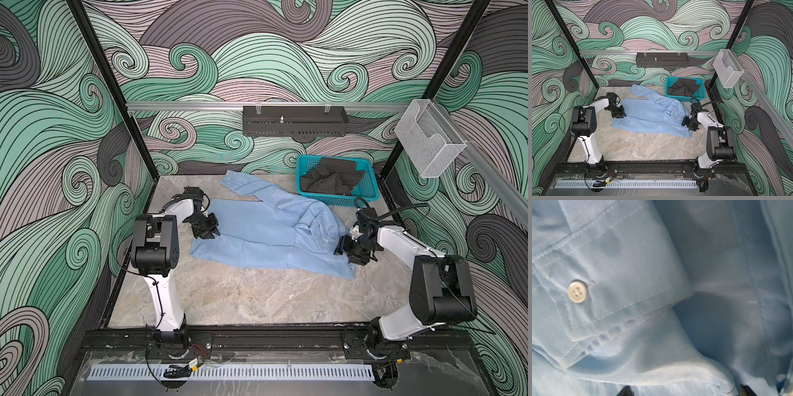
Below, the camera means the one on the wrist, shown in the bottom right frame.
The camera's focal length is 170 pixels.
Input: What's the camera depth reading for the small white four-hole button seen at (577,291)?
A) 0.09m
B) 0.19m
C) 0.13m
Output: A
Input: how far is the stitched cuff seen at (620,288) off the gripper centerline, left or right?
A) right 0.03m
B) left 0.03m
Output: B
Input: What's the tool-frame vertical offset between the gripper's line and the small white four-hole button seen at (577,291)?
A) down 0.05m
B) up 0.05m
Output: B
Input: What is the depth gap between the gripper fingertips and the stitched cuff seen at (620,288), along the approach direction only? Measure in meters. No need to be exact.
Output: 0.02m
